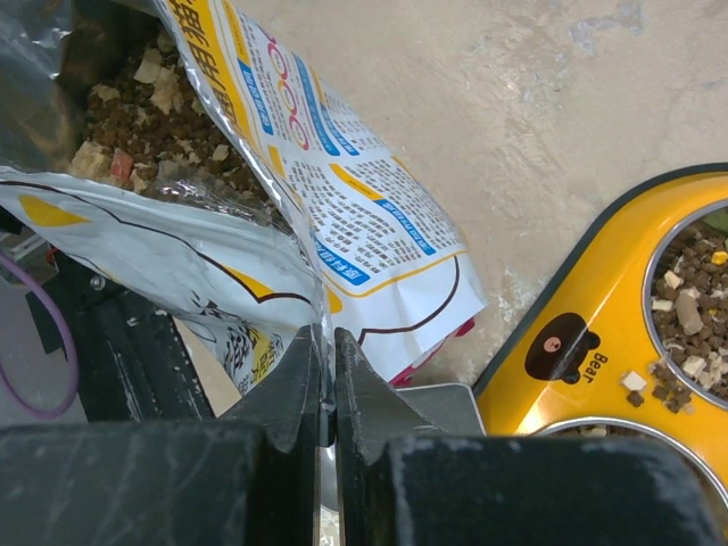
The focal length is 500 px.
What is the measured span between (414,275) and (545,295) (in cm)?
20.4

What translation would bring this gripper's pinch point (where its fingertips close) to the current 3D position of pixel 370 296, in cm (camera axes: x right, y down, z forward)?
(1.3, -1.9, 4.1)

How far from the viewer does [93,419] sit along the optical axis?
0.423 metres

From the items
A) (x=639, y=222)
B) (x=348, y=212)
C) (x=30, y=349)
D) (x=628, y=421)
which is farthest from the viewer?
(x=30, y=349)

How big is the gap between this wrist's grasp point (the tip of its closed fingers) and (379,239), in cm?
7.8

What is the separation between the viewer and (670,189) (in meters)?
0.360

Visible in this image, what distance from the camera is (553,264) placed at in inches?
15.10

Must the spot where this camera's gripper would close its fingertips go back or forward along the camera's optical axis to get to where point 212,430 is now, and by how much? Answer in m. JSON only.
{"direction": "back", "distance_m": 0.113}

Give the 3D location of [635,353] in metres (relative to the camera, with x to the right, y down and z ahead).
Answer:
(0.171, 0.051, 0.321)

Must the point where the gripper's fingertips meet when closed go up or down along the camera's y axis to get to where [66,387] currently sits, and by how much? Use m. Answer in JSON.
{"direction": "down", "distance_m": 0.077}

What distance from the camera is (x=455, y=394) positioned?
34.3cm

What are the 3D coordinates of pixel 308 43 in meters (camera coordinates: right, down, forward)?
(-0.051, -0.210, 0.453)

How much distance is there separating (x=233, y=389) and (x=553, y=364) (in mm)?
252

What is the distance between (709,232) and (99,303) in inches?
19.26

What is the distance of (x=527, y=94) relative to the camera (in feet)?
1.341

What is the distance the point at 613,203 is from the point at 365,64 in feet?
0.771

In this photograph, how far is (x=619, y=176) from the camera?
38.6 cm

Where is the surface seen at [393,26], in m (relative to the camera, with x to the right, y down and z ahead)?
(0.025, -0.218, 0.440)

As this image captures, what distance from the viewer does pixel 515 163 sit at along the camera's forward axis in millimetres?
401

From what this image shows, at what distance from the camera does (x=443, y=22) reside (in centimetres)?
43.2

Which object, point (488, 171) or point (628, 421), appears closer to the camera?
point (628, 421)

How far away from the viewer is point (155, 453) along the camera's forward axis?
0.032m

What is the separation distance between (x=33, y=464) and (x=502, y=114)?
0.426 metres

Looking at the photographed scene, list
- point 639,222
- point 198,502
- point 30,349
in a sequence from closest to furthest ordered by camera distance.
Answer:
point 198,502, point 639,222, point 30,349

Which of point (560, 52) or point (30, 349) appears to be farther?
point (30, 349)

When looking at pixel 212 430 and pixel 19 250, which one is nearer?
pixel 212 430

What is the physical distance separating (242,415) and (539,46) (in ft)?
1.396
